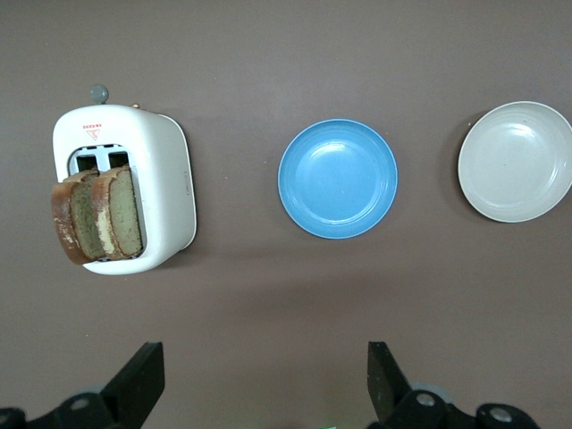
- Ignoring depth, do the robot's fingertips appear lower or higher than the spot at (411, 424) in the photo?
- Higher.
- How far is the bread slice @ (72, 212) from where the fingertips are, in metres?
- 0.327 metres.
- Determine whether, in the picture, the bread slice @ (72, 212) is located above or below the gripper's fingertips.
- Above.
